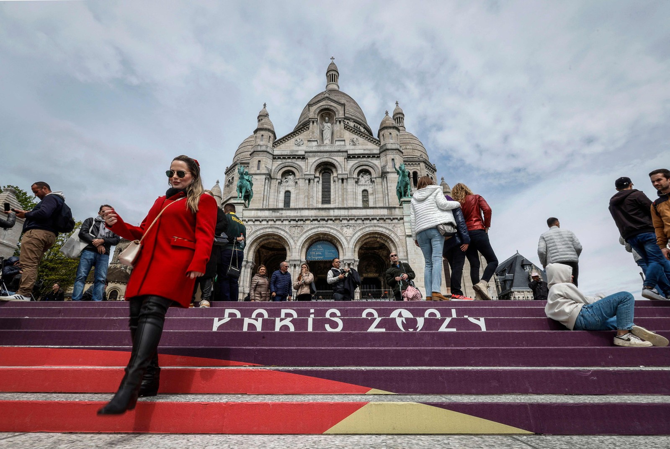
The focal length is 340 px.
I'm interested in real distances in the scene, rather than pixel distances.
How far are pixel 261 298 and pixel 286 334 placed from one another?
16.0 ft

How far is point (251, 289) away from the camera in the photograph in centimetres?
867

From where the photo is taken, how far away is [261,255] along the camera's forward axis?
74.4ft

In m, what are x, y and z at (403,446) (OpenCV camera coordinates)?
(0.40, 1.28, 1.96)

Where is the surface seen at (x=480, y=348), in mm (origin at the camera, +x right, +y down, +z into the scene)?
(1360, 1161, 3184)

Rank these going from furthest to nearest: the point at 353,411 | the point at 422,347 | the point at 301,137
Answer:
1. the point at 301,137
2. the point at 422,347
3. the point at 353,411

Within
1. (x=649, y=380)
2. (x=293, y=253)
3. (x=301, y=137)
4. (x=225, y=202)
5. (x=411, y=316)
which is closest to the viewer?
(x=649, y=380)

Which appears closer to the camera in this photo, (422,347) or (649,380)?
(649,380)

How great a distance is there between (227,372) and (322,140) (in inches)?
1006

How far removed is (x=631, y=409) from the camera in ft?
7.43

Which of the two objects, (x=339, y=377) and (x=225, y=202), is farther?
(x=225, y=202)

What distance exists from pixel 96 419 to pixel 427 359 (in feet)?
8.60

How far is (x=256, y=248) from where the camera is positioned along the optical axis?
2047 cm

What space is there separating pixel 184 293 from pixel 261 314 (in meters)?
2.42

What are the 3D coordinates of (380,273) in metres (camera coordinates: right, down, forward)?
(3.22, 3.45, 23.91)

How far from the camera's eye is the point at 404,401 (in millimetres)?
2436

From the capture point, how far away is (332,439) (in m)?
2.11

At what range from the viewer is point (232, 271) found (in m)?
6.75

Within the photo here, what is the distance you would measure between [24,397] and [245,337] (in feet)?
5.84

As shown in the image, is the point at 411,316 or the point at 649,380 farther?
the point at 411,316

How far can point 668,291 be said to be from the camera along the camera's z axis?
5.32 m

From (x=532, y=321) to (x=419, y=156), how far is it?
30481mm

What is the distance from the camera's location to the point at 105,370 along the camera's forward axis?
283cm
